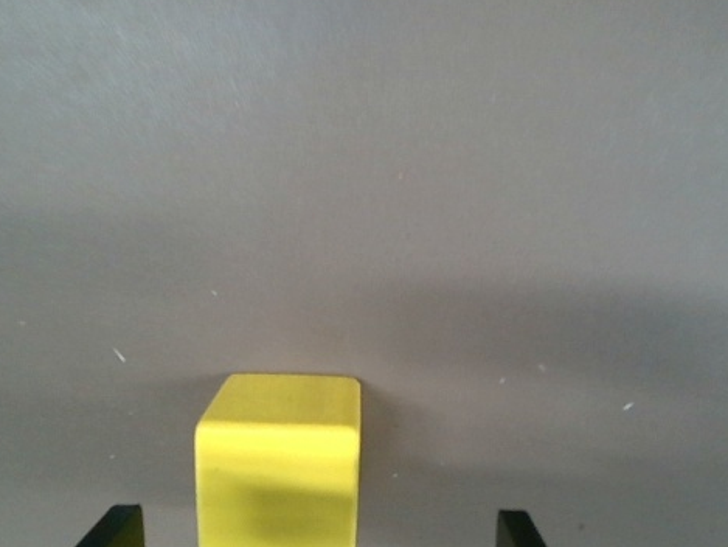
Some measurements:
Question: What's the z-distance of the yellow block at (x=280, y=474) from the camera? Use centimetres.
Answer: ~17.9 cm

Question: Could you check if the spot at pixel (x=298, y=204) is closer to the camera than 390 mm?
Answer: yes

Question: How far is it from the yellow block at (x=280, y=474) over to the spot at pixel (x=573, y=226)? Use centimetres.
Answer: ~13.1 cm

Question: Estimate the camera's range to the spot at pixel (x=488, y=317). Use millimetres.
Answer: ~219 mm

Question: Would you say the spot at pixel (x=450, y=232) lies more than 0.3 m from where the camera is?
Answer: no

